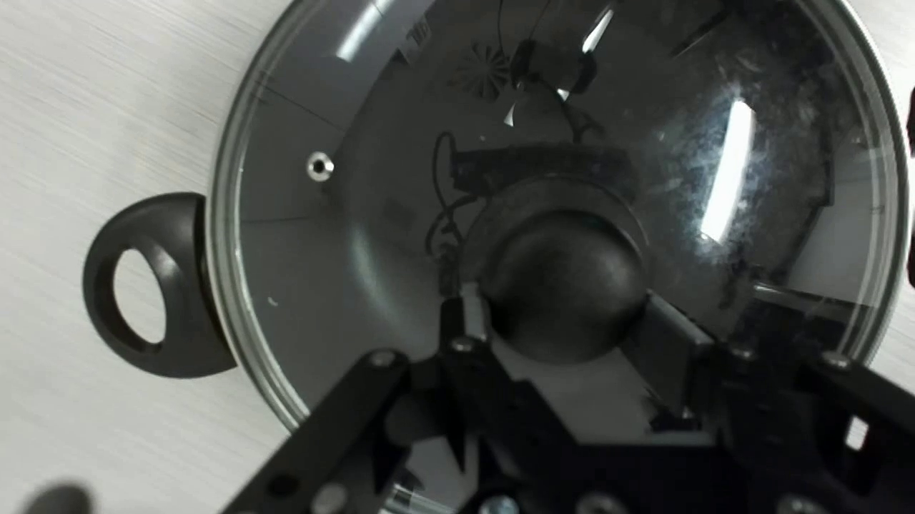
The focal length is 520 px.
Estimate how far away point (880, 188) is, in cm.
20.0
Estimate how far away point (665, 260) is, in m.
0.210
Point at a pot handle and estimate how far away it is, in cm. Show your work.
Pixel: (181, 286)
Opposite edges: (136, 202), (169, 377)
Size in the image = √((169 - 136)² + (377 - 202)²) = 178 px
Physical size ≈ 8.3 cm
Distance = focal length · physical size / size in the image = 520 · 8.3 / 178 = 24.2 cm
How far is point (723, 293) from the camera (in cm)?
21.2
